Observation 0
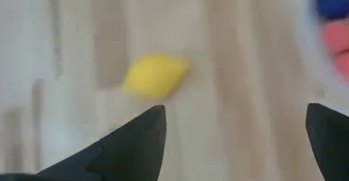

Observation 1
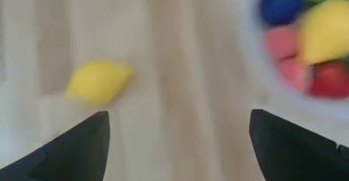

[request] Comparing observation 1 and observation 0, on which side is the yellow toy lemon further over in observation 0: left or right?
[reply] right
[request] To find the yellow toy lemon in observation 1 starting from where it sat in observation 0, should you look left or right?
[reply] left
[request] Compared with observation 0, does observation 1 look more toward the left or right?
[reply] right
